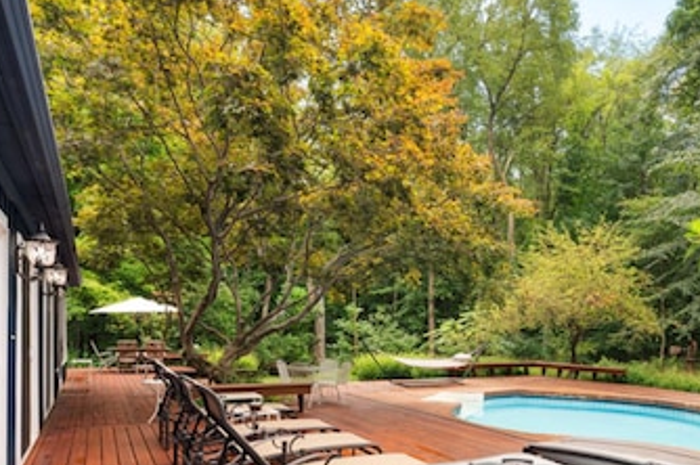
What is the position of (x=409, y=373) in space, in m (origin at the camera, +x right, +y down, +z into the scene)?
(1.25, 2.92, 11.76)

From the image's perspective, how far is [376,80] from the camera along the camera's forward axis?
7.40 meters

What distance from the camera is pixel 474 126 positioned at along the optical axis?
18.0 meters

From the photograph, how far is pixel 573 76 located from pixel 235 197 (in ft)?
43.8

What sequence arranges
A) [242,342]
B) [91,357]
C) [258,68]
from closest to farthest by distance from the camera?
[258,68]
[242,342]
[91,357]

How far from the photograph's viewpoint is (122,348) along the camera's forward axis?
14424 millimetres

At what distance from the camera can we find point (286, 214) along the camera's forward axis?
8.49 meters

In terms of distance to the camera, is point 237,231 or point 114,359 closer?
point 237,231

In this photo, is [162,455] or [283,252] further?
[283,252]

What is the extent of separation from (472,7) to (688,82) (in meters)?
6.37

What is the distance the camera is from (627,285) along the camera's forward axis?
38.4ft

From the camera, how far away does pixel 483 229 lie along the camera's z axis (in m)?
9.63

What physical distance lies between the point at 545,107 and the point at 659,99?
356 centimetres

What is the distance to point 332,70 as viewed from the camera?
24.7 feet

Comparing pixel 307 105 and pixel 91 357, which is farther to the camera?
pixel 91 357

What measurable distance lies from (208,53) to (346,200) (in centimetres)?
232

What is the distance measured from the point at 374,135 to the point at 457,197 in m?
2.28

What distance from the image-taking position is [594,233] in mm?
13487

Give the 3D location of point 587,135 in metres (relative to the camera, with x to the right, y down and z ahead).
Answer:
(7.78, -3.14, 18.71)

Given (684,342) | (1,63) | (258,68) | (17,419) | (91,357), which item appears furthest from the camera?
(91,357)

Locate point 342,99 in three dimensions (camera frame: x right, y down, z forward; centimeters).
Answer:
(-3, -163, 776)

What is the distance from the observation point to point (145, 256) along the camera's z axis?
11.0 metres

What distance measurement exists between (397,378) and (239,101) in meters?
6.83
